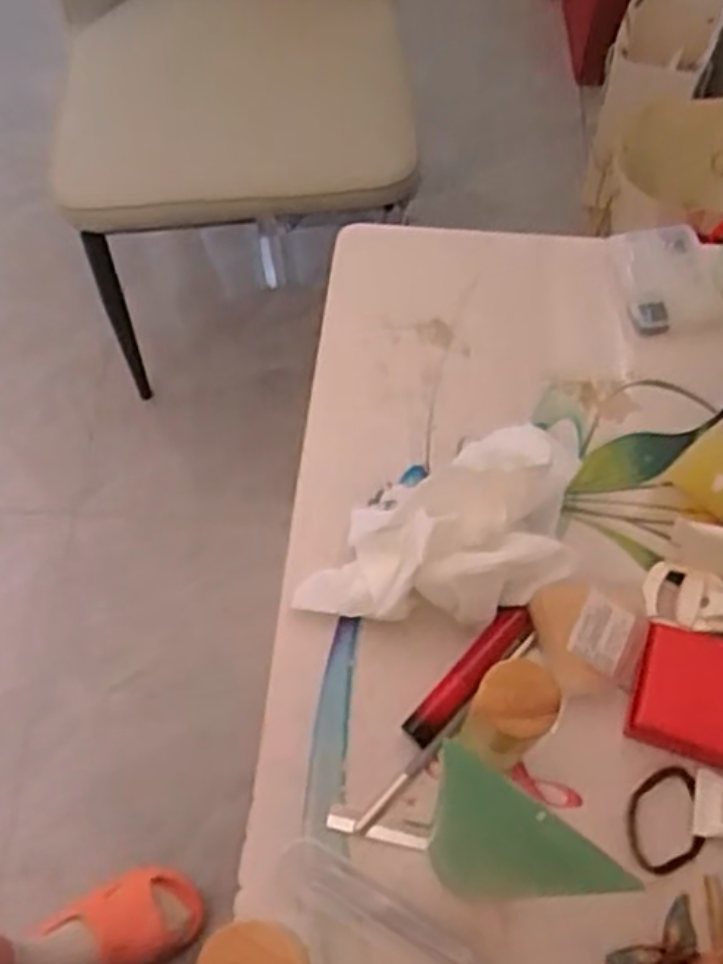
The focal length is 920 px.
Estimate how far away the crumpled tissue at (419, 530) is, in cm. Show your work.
Edge pixels: (295, 610), (576, 444)
Physical size ≈ 19.1 cm
Apparent size = sqrt((576 - 295)^2 + (610 - 444)^2) = 326 px
Depth = focal length * physical size / apparent size = 920 * 19.1 / 326 = 53.9 cm
